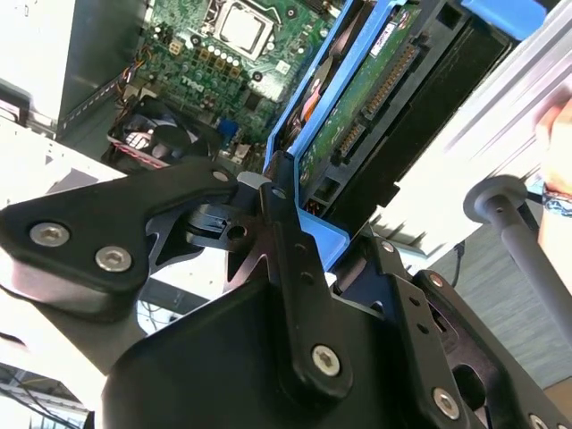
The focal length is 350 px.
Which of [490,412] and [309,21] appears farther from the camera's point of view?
[309,21]

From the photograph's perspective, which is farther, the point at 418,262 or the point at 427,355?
the point at 418,262

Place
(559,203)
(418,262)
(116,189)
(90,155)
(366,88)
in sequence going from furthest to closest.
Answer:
(418,262)
(559,203)
(90,155)
(366,88)
(116,189)

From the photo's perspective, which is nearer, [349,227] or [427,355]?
[427,355]

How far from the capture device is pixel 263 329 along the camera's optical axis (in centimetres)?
7.4

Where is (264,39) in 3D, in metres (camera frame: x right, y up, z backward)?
(-0.021, 0.180, -0.366)

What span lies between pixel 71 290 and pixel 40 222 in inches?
0.62

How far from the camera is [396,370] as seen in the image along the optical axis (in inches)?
3.07

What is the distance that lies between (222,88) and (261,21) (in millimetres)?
88

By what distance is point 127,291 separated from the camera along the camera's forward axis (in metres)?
0.07

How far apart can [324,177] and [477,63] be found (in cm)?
5.8

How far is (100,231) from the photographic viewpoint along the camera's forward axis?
0.07 m

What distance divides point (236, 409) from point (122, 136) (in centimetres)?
30.4

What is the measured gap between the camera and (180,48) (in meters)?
0.38

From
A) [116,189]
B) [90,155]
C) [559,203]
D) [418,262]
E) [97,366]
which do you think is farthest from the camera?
[418,262]

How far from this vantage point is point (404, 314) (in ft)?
0.29

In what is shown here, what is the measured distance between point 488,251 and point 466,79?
6.104 feet

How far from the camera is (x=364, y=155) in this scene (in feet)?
0.40

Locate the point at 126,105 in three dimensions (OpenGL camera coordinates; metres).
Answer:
(-0.152, 0.103, -0.335)

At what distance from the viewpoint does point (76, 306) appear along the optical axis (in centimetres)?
6.5

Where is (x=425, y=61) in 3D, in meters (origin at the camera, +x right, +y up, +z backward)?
(0.042, 0.045, -0.105)

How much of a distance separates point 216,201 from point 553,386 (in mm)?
3264

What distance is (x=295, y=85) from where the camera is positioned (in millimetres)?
396
